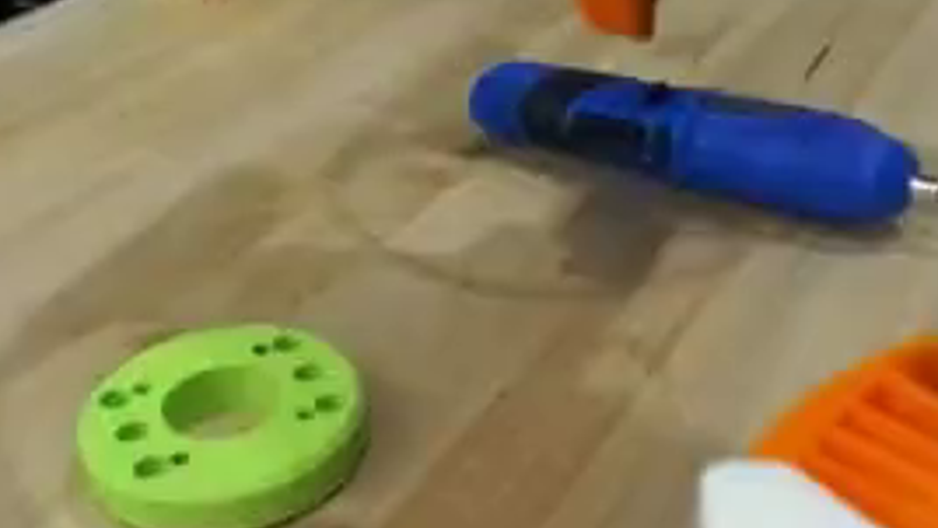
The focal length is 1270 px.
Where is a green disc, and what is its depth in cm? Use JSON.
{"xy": [218, 428], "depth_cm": 42.1}
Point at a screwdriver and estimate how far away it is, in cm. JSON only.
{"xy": [796, 162], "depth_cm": 52.6}
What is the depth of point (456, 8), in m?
0.739
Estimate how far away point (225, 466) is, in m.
0.384
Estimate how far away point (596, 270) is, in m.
0.514
